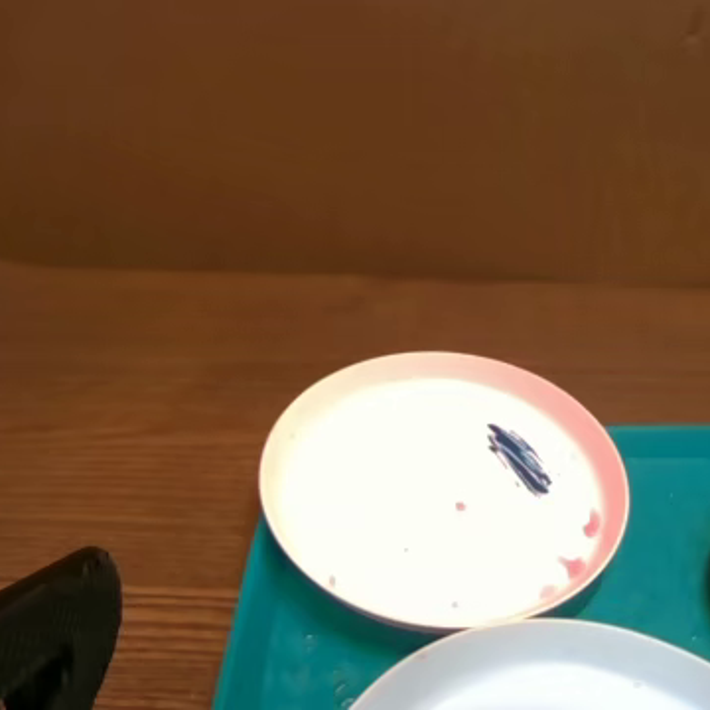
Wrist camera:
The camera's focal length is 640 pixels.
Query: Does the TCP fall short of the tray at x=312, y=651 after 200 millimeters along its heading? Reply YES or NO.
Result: NO.
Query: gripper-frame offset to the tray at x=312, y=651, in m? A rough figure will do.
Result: left by 0.05, down by 0.15 and forward by 0.11
